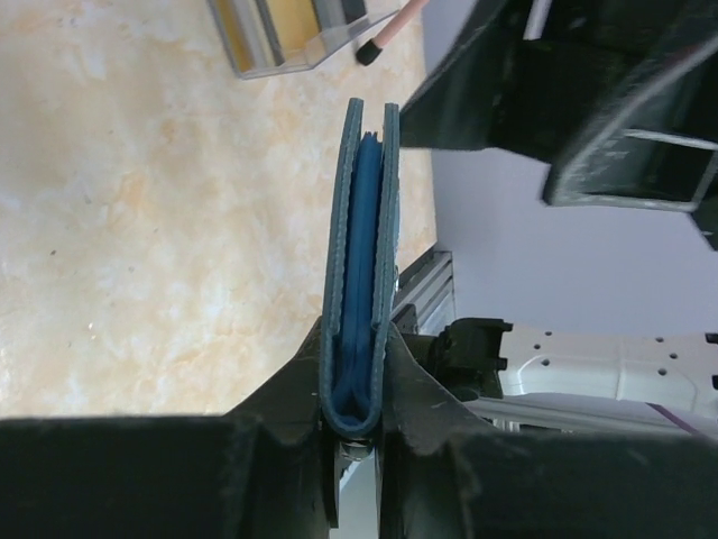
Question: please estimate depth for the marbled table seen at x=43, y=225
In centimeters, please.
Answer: 23.3 cm

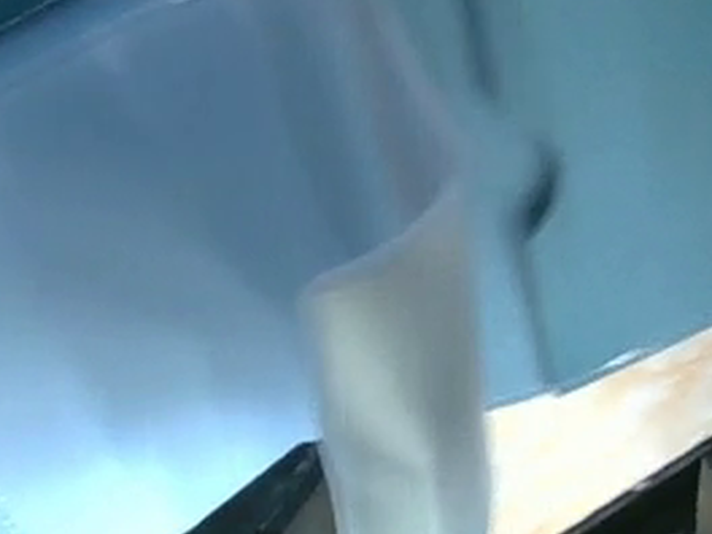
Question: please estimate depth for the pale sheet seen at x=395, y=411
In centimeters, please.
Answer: 11.5 cm

